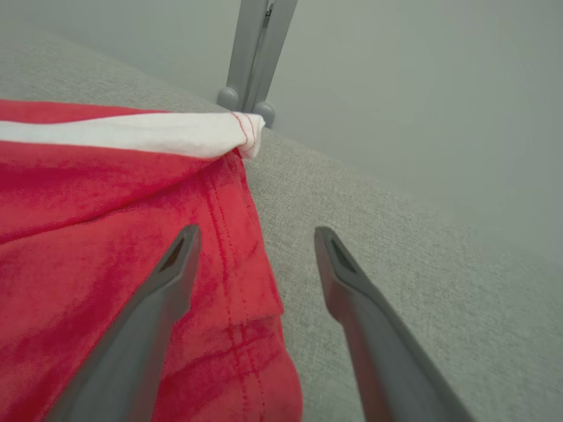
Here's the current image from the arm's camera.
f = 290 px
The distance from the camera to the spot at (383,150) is 52.0cm.
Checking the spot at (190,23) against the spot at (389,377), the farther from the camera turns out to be the spot at (190,23).
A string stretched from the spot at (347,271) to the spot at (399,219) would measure 14.4cm.
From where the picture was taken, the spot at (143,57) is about 49.0cm away.
